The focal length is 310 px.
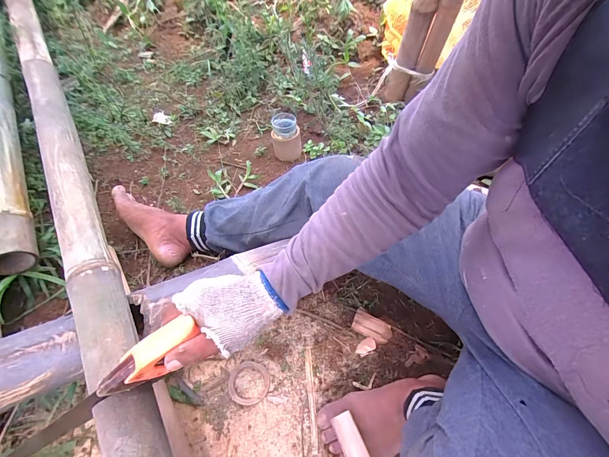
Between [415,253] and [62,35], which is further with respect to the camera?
[62,35]

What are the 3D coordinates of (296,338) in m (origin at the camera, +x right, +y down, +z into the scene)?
(-0.015, 0.208, 0.585)

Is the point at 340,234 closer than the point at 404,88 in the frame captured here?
Yes

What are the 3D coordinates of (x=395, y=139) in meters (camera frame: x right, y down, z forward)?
(0.092, -0.090, 0.312)

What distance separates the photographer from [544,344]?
0.734 feet

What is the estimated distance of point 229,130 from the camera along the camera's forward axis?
948 millimetres

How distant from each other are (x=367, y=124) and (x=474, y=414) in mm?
784

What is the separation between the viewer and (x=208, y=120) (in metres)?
0.97

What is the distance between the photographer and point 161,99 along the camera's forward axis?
3.340 feet

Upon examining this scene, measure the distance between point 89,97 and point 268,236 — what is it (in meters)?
0.84

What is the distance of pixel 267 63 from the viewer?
1.08 metres

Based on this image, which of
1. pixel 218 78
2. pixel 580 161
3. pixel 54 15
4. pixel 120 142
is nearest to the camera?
pixel 580 161

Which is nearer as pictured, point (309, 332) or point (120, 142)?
point (309, 332)

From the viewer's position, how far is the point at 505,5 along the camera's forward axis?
0.668ft

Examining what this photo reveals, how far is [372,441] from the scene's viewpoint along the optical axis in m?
0.47

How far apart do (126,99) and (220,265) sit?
0.79 metres

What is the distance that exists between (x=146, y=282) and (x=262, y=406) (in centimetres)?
35.5

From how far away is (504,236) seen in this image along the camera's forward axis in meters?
0.25

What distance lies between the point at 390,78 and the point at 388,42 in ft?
0.47

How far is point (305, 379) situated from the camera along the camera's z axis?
54.6 centimetres

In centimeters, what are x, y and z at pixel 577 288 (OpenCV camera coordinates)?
(17.0, 3.7, 19.2)

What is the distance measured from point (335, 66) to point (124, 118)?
0.69 meters

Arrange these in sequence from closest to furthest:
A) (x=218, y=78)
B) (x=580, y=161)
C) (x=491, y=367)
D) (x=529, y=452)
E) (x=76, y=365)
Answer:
1. (x=580, y=161)
2. (x=529, y=452)
3. (x=491, y=367)
4. (x=76, y=365)
5. (x=218, y=78)
